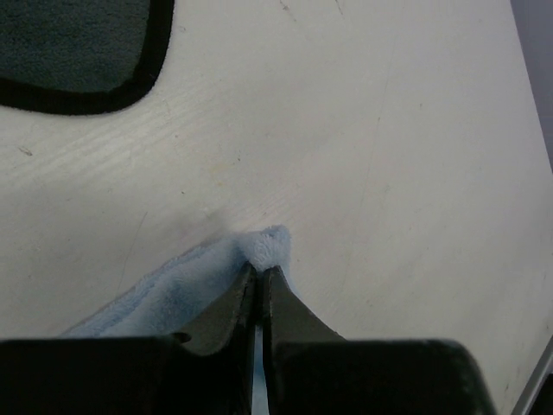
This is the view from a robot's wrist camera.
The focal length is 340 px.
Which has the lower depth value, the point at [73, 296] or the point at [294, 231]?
The point at [73, 296], by the look of it.

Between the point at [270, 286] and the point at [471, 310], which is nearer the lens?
The point at [270, 286] is nearer the lens.

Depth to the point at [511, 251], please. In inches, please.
Maybe 13.5 inches.

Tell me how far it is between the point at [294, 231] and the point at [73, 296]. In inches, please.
Approximately 4.6 inches.

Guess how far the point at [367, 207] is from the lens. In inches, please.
The depth is 9.2 inches.

